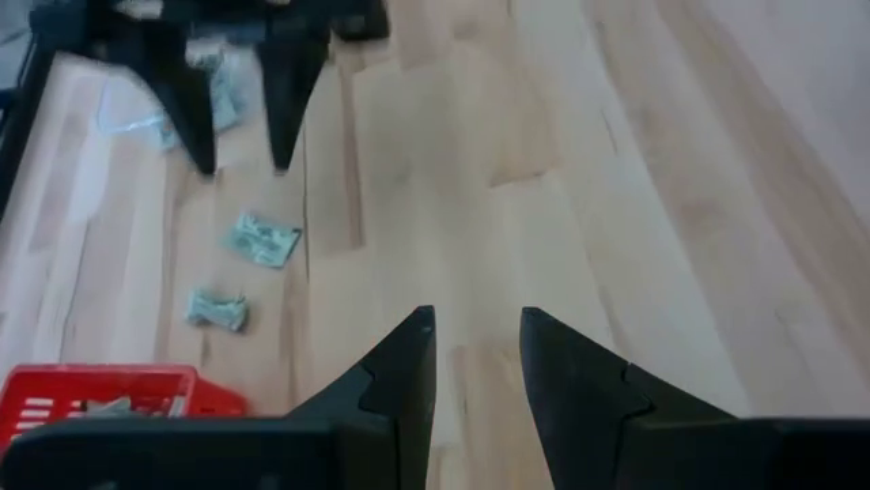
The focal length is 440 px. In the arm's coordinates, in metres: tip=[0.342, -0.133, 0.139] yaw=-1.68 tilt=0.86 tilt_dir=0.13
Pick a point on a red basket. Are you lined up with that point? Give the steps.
Red basket: pixel (46, 392)
Going straight down, the gripper lands at: (531, 402)
Offset right in the picture ≈ -0.303 m
Offset up in the picture ≈ 0.015 m
Picture right, in the arm's axes = (cos(yaw), sin(yaw)) = (cos(-1.68), sin(-1.68)) = (-0.109, -0.994)
Picture up, in the arm's axes = (-sin(yaw), cos(yaw)) = (0.994, -0.109)
Move = offset right × picture right + offset up × picture up = -0.303 × (-0.109, -0.994) + 0.015 × (0.994, -0.109) = (0.048, 0.300) m
New position = tip + move = (0.342, -0.133) + (0.048, 0.300) = (0.390, 0.167) m
Length of the move = √(0.048² + 0.300²) = 0.304 m
Lined up (within 0.02 m)? 0.304 ≥ 0.02, so no
